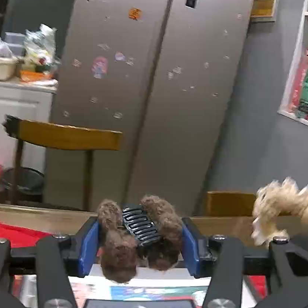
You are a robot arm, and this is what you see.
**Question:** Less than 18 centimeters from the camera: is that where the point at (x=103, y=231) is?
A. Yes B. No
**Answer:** A

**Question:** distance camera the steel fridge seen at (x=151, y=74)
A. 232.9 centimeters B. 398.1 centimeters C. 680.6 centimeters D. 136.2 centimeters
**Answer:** D

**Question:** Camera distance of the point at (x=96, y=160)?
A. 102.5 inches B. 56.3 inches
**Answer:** B

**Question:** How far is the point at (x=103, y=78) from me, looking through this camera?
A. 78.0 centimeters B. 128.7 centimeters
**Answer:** B

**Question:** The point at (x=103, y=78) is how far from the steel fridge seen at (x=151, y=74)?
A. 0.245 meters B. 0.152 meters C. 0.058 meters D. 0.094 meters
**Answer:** A

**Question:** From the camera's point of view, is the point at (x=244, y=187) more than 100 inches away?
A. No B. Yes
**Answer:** A

